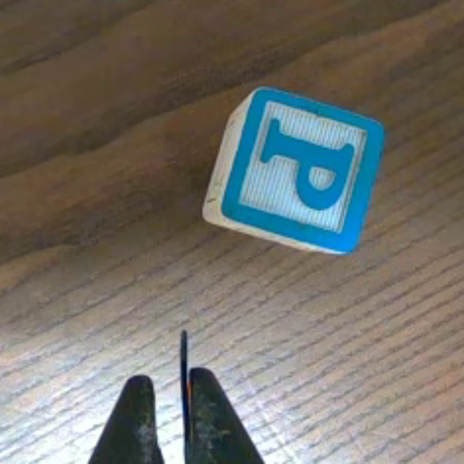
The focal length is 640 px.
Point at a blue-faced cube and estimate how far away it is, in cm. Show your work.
Location: (301, 150)
Endpoints: (276, 240), (315, 103)
Span in pixels = sqrt((315 - 276)^2 + (240 - 103)^2) = 142 px
Real span ≈ 3.0 cm
Distance = focal length * real span / span in pixels = 640 * 3.0 / 142 = 13.5 cm
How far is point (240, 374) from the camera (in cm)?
16.1
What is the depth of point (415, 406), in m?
0.163
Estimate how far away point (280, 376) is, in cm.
16.2
